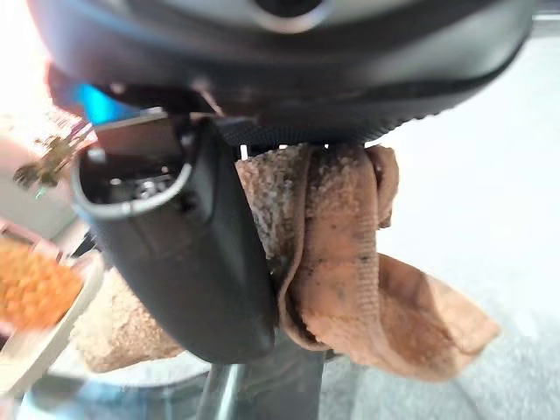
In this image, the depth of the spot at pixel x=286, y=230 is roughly 73 millimeters.
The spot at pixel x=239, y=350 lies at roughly 80 millimeters from the camera.
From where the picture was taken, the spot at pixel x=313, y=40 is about 41 millimeters away.
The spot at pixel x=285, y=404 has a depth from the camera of 116 millimeters.
